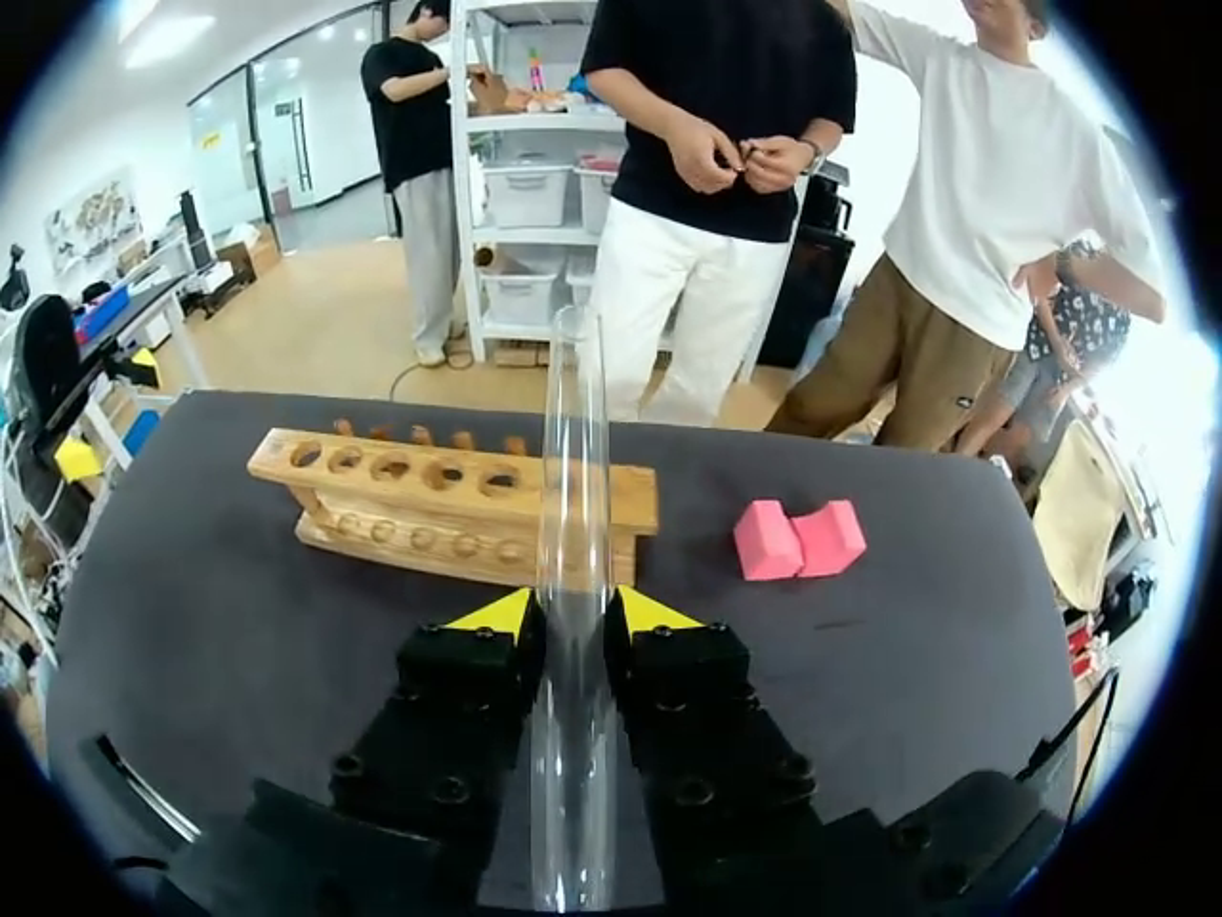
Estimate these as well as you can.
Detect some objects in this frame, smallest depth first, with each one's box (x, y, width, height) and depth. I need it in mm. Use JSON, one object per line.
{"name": "wooden test tube rack", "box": [248, 428, 411, 158], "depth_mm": 181}
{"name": "pink foam block", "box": [733, 501, 71, 80], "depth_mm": 228}
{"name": "pink foam block", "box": [792, 501, 75, 76], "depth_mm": 236}
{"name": "white storage shelf", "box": [468, 113, 156, 21], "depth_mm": 946}
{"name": "clear plastic storage bin", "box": [575, 162, 42, 73], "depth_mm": 1057}
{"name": "clear plastic storage bin", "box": [483, 157, 90, 70], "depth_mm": 1119}
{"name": "white storage shelf", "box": [474, 218, 126, 28], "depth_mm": 1223}
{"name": "clear plastic storage bin", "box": [481, 252, 82, 75], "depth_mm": 1417}
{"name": "clear plastic storage bin", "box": [565, 254, 31, 54], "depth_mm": 1441}
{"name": "white storage shelf", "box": [483, 319, 189, 34], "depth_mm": 1541}
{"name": "cardboard box", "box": [493, 340, 45, 29], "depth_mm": 1633}

